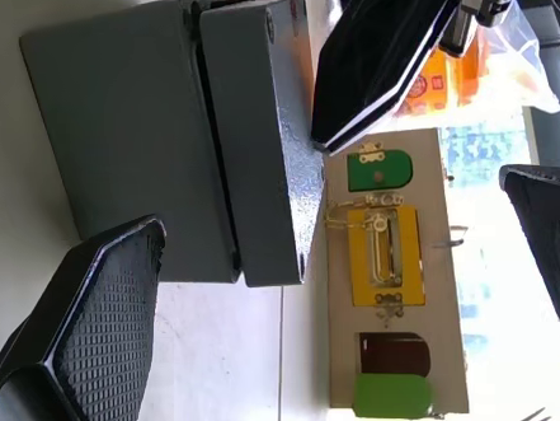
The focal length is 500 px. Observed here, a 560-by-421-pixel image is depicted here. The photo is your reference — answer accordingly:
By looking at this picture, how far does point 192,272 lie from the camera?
0.124 meters

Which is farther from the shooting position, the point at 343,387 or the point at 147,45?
the point at 343,387

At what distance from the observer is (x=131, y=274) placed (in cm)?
8.4

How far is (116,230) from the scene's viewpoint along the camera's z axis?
87 mm

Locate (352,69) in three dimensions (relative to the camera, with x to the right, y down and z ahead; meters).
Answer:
(0.020, -0.040, 0.139)

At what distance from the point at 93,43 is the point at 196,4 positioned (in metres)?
0.024

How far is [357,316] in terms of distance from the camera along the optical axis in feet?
1.561

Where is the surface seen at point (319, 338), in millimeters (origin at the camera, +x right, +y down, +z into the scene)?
(34, 113, 450)

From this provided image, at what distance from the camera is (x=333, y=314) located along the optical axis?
0.484 m

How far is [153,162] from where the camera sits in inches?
4.48

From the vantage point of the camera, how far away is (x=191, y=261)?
4.81 inches

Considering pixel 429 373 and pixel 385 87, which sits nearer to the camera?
pixel 385 87

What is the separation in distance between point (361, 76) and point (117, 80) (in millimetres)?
67

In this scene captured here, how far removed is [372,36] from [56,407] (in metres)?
0.119

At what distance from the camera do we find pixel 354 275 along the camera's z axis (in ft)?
1.581

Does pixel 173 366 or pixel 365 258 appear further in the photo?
pixel 365 258

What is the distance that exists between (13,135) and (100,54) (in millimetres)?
26
